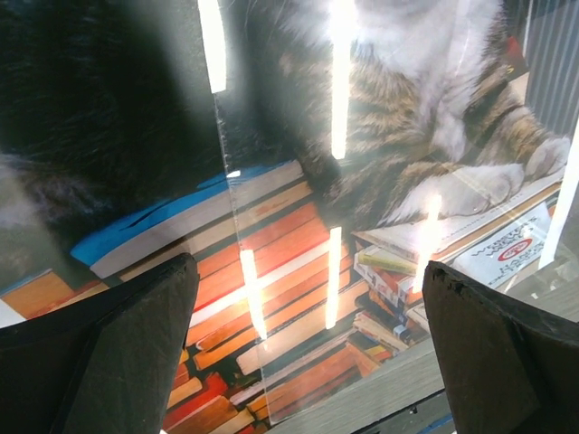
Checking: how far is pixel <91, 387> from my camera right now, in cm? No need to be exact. Close to 8 centimetres.
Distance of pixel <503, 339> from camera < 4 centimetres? No
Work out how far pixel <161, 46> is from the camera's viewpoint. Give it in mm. I'd estimate 111 millimetres.
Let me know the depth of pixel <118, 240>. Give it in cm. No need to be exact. Maybe 14 centimetres.
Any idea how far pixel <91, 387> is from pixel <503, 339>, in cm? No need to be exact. ~9 centimetres
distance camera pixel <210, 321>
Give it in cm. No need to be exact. It's roughly 18 centimetres from the lens.
